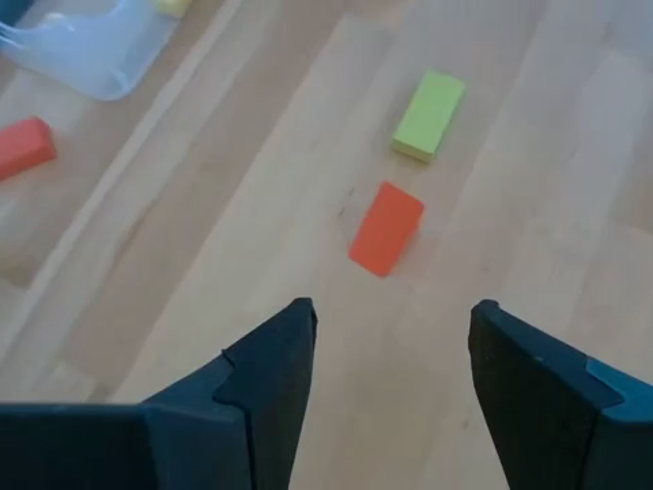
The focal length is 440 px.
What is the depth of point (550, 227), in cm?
29.4
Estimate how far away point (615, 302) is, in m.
0.279
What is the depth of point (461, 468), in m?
0.256
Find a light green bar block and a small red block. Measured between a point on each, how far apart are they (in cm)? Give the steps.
Light green bar block: at (438, 95), depth ≈ 31.4 cm
Small red block: at (11, 150), depth ≈ 31.3 cm
Offset across the image ≈ 30.9 cm
Depth offset = 31.4 − 31.3 = 0.1 cm
Straight-line distance = √(offset across the image² + depth offset²) = √(30.9² + 0.1²) = 30.9 cm
